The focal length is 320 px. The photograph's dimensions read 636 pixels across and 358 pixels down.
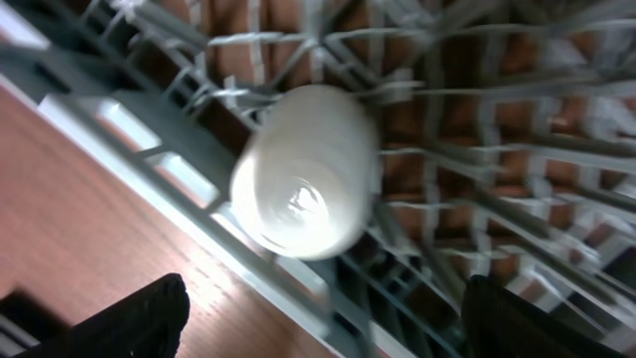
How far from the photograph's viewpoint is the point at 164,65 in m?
0.214

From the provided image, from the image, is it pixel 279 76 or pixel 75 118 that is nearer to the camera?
pixel 75 118

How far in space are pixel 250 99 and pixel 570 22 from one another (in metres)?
0.211

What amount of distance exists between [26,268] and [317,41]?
0.283 m

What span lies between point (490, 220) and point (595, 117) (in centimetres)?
9.7

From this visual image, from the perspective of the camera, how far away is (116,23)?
0.666 feet

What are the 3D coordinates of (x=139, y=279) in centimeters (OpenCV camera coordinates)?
(-14.4, 8.0, 25.5)

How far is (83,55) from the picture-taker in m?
0.181

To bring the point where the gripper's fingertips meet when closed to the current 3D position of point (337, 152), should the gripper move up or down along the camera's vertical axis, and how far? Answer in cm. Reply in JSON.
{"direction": "up", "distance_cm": 4.5}

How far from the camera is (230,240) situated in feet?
0.489

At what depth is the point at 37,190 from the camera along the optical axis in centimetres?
24.0

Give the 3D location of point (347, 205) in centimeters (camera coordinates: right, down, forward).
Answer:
(1.1, 1.1, 13.5)

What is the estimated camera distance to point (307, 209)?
136mm

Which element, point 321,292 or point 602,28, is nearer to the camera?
point 321,292

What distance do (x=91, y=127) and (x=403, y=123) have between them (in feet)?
0.590

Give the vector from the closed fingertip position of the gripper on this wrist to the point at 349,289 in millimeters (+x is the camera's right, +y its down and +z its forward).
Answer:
(20, 38, 113)

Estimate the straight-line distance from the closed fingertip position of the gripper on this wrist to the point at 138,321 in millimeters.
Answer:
46

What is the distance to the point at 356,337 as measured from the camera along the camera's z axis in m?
0.169

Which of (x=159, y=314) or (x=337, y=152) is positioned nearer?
(x=159, y=314)

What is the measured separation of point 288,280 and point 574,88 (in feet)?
0.731

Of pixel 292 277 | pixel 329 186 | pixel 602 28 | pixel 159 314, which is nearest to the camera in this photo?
pixel 159 314

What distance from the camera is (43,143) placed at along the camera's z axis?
9.15 inches

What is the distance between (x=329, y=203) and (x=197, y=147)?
0.101m

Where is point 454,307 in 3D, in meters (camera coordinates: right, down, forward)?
(0.103, 0.098, 0.245)

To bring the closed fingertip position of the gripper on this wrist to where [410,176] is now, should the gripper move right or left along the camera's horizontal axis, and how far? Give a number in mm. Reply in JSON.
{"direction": "right", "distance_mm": 65}

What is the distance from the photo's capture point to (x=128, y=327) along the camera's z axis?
0.068 m

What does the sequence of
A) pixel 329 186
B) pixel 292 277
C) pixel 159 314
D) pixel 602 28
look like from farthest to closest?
1. pixel 602 28
2. pixel 292 277
3. pixel 329 186
4. pixel 159 314
